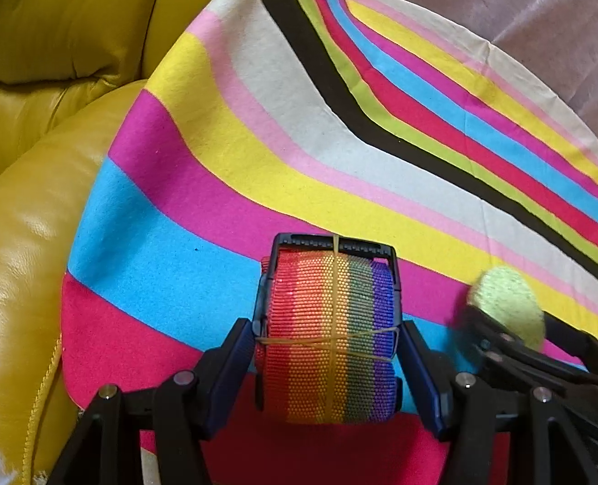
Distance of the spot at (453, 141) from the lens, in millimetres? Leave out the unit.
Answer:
324
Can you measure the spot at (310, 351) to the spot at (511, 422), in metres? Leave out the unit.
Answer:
0.075
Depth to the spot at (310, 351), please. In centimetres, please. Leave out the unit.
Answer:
9.6
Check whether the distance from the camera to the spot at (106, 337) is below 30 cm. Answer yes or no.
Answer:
yes
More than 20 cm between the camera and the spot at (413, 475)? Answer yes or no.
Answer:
no
